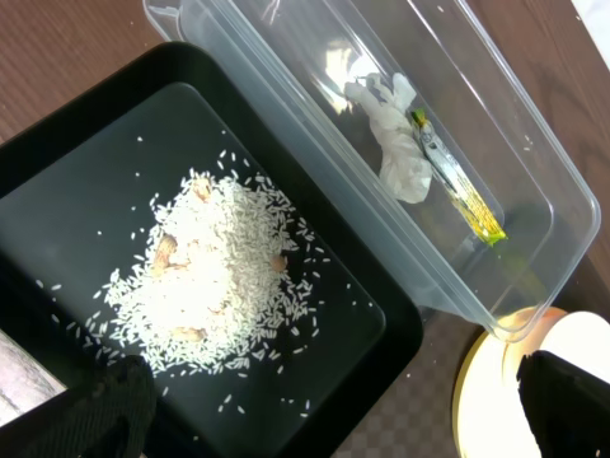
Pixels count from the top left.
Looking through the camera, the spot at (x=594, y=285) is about 42.0 cm away.
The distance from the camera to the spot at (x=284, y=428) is 30.5 cm.
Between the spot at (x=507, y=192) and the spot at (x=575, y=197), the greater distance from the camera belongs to the spot at (x=507, y=192).
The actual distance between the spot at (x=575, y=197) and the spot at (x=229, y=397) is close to 28.8 cm.
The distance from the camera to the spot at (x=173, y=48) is 26.4 cm.
